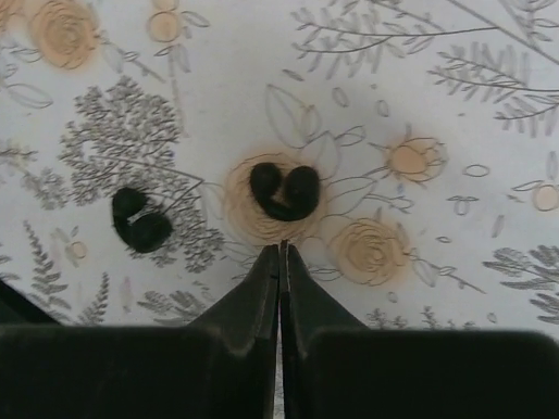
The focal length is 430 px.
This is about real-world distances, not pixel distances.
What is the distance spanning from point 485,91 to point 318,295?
3.79 inches

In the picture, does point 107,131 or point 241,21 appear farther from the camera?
point 107,131

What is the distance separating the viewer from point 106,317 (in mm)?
194

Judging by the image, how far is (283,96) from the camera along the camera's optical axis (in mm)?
156

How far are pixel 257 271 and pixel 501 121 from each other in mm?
99

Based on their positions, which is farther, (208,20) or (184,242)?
(184,242)

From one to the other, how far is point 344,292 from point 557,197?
0.083 m

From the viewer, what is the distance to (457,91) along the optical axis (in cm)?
14.4

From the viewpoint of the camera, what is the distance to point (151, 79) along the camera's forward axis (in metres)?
0.164

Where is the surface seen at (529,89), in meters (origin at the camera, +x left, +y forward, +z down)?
(-0.083, 0.140, -0.040)

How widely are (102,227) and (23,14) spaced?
0.091 m

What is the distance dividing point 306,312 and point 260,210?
3.30 inches

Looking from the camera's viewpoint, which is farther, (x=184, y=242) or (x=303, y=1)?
(x=184, y=242)

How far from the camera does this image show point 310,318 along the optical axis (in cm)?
8.4

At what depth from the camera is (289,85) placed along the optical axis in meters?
0.154

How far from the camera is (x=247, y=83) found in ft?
0.516

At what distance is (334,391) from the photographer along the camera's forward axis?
0.032 m

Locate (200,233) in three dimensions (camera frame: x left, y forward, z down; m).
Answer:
(0.032, 0.175, 0.010)

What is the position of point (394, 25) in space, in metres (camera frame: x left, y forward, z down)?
(-0.039, 0.143, -0.063)

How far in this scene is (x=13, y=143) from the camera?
18.2 centimetres
